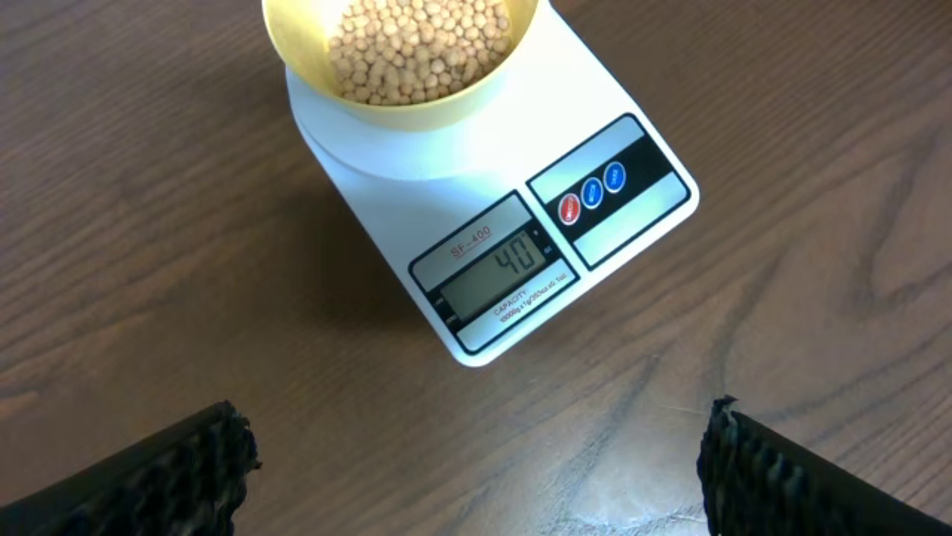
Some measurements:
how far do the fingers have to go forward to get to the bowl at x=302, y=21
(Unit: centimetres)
16.8 cm
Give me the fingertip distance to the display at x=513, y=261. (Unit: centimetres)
15.1 cm
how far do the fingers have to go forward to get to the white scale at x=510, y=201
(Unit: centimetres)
16.2 cm
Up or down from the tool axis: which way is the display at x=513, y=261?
down
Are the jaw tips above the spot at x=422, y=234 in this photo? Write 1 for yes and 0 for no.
0
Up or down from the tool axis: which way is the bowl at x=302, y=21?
up
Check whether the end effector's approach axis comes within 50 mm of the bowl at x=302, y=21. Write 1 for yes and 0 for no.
0
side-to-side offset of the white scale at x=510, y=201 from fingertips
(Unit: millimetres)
right by 16 mm
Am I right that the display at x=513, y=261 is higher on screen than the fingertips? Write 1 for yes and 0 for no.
1
